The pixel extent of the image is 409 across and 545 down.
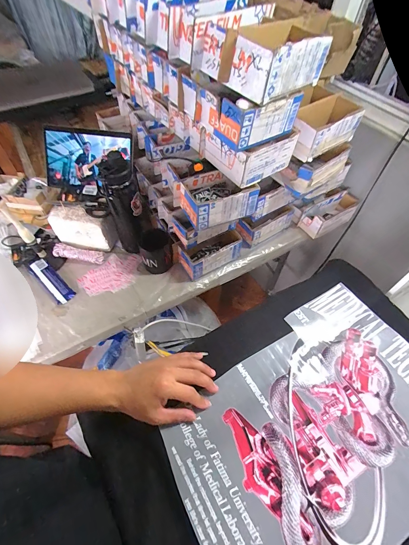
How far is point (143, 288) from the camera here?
70.7 cm

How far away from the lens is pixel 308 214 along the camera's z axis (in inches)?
31.53

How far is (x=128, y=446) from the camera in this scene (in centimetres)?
41.4

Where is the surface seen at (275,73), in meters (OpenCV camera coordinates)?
(0.109, -0.307, 0.418)

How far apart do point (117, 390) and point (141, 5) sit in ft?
2.341

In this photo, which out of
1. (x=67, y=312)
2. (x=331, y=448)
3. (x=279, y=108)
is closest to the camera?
(x=331, y=448)

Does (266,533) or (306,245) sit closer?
(266,533)

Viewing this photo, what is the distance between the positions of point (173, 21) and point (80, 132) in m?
0.386

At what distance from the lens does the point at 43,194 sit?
886 millimetres

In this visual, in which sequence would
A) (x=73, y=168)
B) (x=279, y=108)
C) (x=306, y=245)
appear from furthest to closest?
(x=306, y=245) → (x=73, y=168) → (x=279, y=108)

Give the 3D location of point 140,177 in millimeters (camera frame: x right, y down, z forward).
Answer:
(-174, -261, 743)

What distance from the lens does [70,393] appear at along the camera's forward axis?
14.47 inches

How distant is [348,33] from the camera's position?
2.041 ft

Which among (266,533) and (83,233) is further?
(83,233)

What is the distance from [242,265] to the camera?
769 mm

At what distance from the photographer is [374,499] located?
36.6 centimetres

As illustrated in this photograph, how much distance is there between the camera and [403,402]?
0.438m

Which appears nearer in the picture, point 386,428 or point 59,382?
point 59,382

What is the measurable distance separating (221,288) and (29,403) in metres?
1.302

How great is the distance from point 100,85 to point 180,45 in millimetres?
1048

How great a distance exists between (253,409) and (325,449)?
0.114 meters

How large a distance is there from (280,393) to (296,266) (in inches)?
30.37

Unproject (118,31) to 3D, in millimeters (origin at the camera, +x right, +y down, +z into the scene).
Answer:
(-206, -578, 649)
